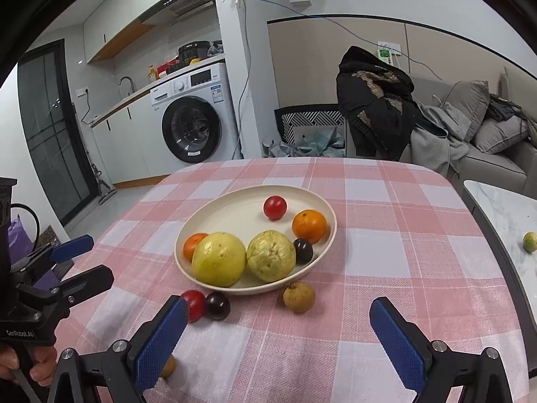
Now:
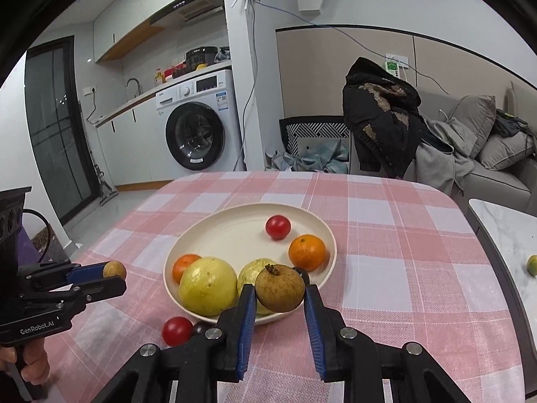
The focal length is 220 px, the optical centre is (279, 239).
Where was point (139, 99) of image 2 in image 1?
[134, 96]
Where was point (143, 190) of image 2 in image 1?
[142, 186]
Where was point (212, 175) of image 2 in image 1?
[212, 165]
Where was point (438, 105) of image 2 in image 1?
[431, 91]
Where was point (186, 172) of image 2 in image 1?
[184, 165]
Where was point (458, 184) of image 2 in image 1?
[453, 167]
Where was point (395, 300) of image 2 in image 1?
[394, 267]
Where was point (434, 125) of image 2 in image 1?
[428, 110]
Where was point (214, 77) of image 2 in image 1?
[208, 71]
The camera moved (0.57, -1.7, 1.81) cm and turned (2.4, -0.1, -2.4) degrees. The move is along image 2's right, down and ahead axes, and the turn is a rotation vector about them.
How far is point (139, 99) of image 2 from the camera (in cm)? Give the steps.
Same point in image 1: (134, 96)
Lens distortion: too large to triangulate
Depth by eye ≈ 123.5 cm
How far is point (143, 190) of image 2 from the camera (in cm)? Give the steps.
Same point in image 1: (142, 186)
Lens distortion: too large to triangulate
Depth by eye ≈ 187.9 cm
